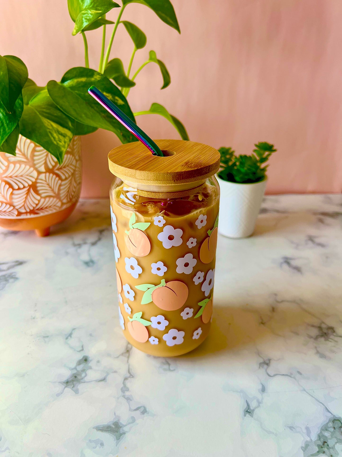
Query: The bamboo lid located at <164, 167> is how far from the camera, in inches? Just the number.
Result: 10.7
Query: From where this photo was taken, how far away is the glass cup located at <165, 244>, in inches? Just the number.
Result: 11.5
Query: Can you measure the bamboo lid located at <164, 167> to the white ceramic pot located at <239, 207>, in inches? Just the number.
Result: 8.9
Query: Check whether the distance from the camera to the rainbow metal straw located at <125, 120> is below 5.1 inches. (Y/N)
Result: N
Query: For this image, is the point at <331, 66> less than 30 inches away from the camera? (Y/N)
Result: Y
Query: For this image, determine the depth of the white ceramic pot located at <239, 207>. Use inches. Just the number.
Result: 19.1
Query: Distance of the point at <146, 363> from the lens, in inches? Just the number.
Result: 13.4
